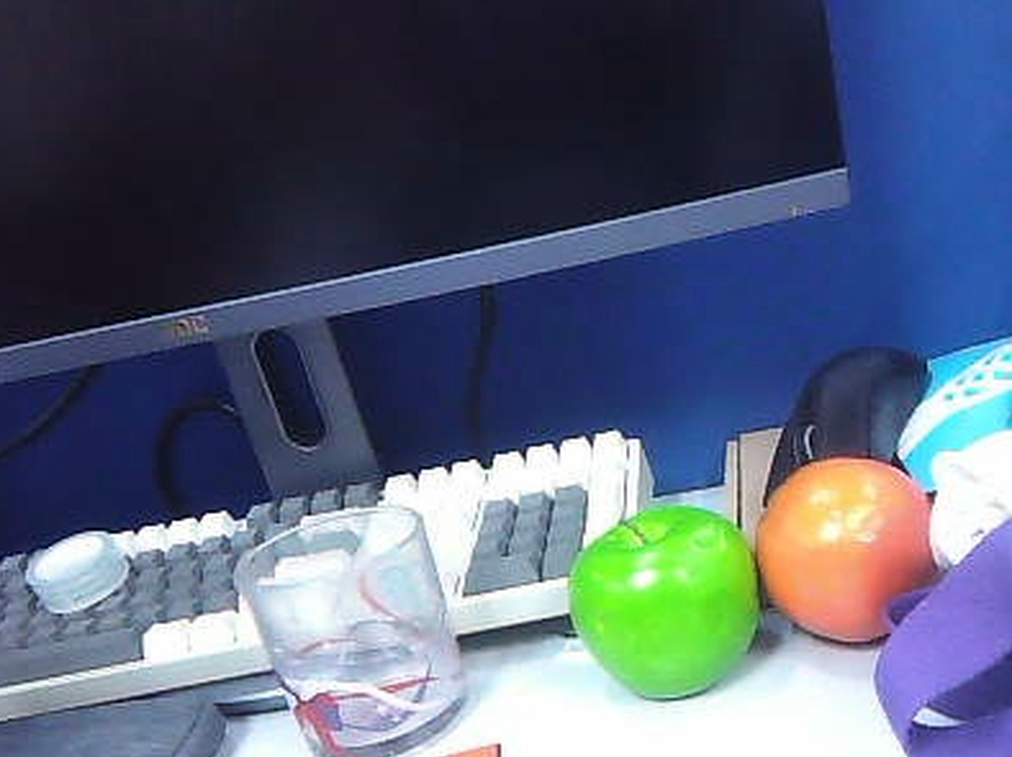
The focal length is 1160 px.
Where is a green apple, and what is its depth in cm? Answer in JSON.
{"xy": [663, 599], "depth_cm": 46.4}
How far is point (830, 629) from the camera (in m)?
0.489
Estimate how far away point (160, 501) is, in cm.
73.4
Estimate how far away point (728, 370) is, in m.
0.680
